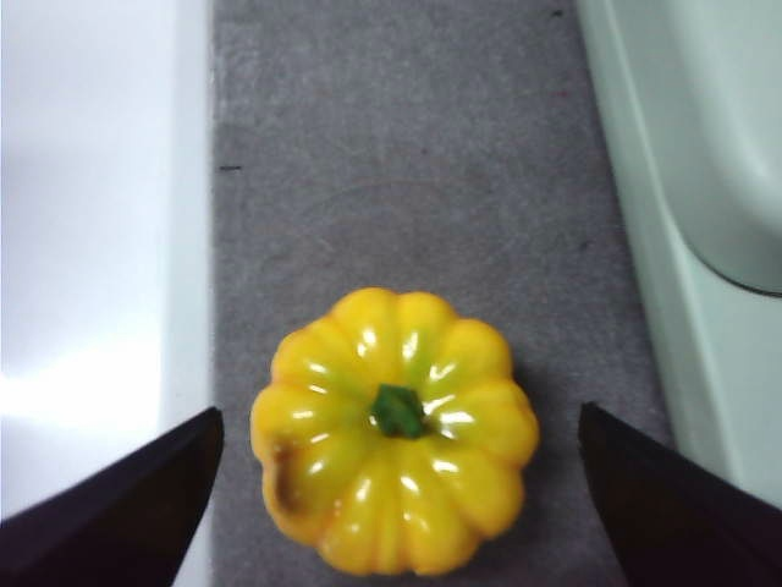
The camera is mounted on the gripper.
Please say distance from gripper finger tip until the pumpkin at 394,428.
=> 0.3 cm
